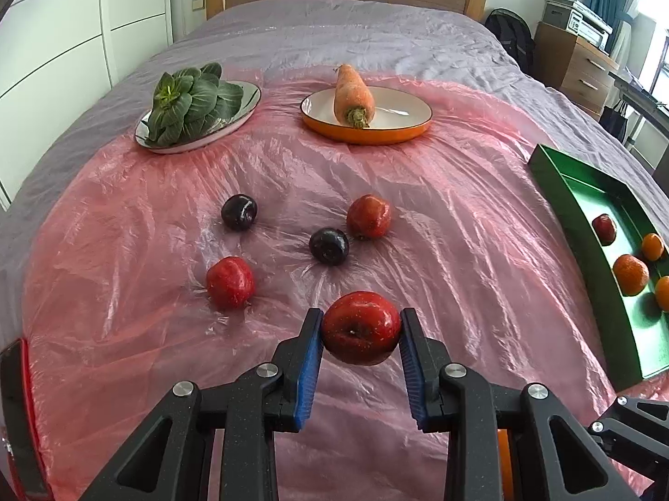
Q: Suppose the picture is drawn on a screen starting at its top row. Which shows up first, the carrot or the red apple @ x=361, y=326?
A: the carrot
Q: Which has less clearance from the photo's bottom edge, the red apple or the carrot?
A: the red apple
